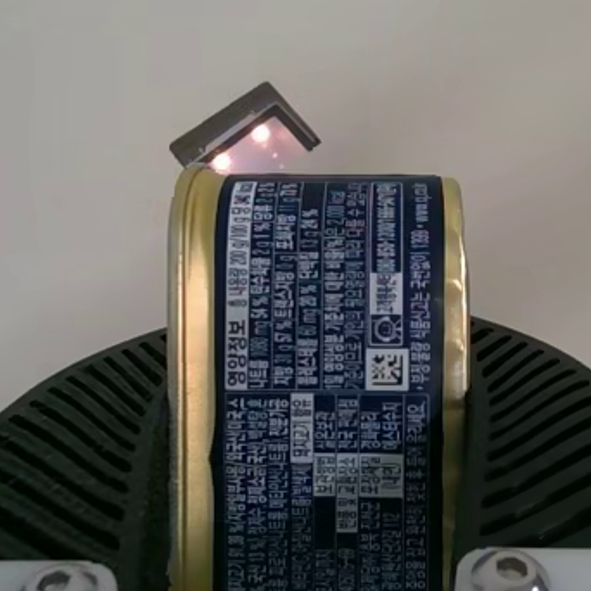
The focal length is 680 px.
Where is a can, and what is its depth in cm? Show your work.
Location: (320, 287)
Edges: (171, 432), (462, 432)
Span in pixels = 462 - 171 = 291 px
Physical span ≈ 4.5 cm
Depth = focal length × physical span / span in pixels = 680 × 4.5 / 291 = 10.5 cm
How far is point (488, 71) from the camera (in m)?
0.34
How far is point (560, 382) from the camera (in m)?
0.11
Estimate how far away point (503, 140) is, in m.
0.33
